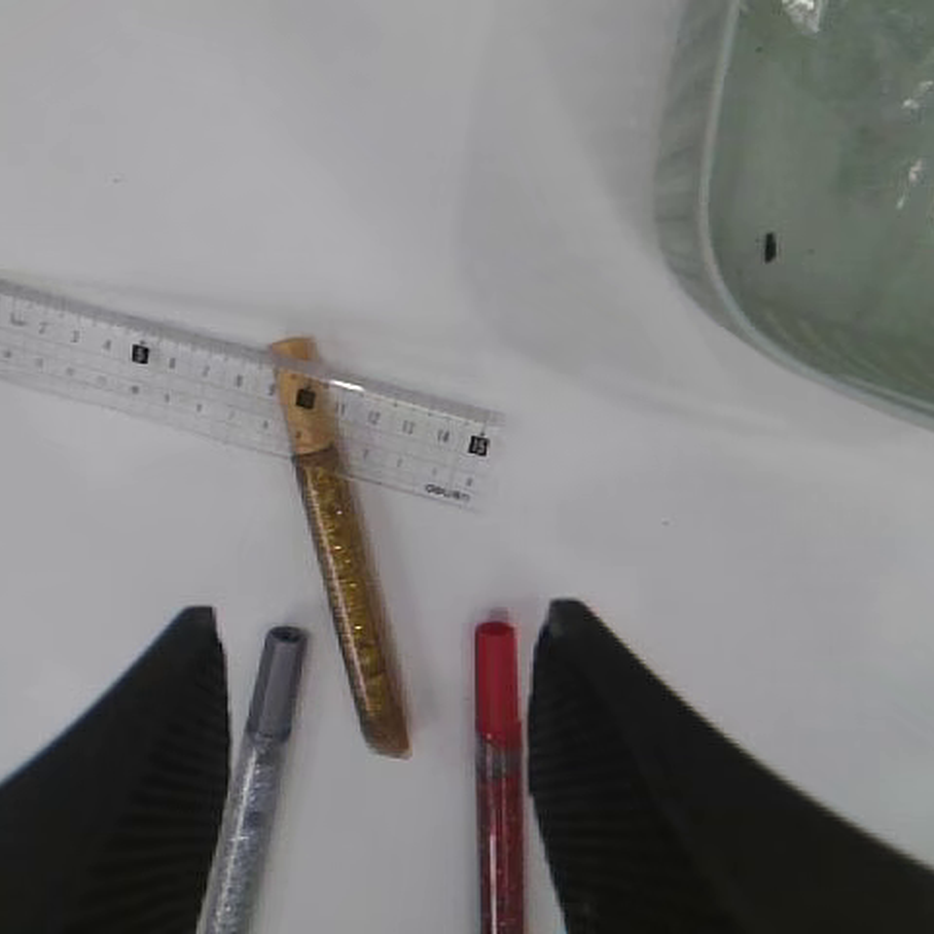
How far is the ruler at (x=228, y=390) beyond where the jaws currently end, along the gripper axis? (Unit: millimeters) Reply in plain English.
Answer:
Around 160 mm to go.
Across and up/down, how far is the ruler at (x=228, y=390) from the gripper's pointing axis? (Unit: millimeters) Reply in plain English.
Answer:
In the gripper frame, pointing the fingers straight at the ruler at (x=228, y=390) calls for a shift of 40 mm to the left and 31 mm down.
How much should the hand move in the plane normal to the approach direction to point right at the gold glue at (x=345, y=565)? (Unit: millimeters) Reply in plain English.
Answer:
The gripper should go 7 mm to the left and 76 mm down.
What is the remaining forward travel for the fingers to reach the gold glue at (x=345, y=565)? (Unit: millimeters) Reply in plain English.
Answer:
135 mm in the pointing direction.
